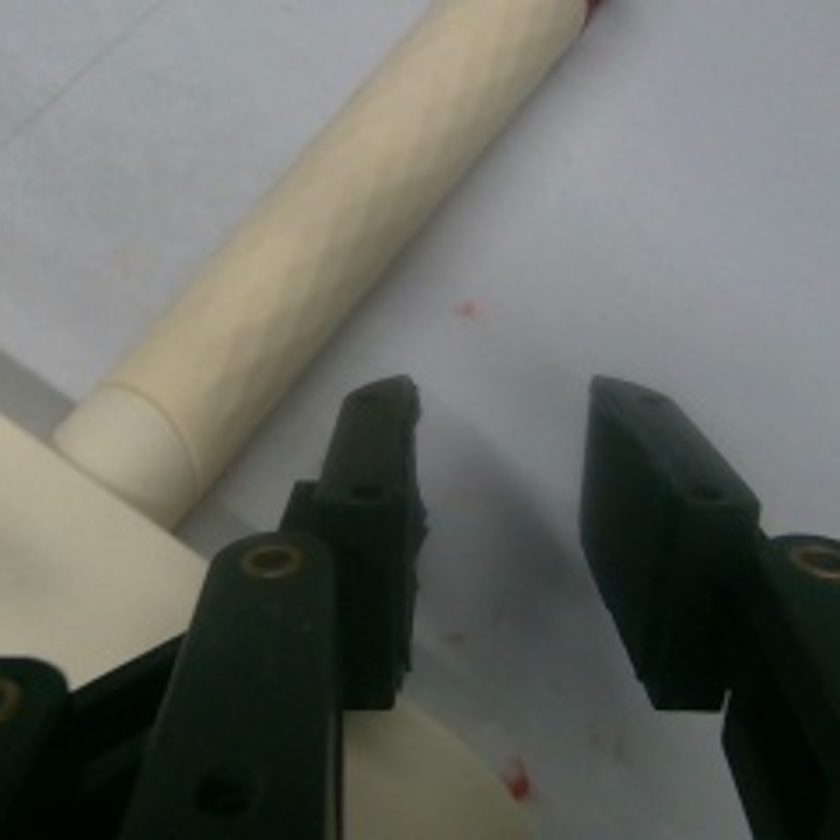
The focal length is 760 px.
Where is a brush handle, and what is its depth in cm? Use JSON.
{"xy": [330, 225], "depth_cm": 11.8}
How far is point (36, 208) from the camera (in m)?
0.128
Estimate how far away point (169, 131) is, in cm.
13.6
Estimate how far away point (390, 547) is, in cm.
7.5
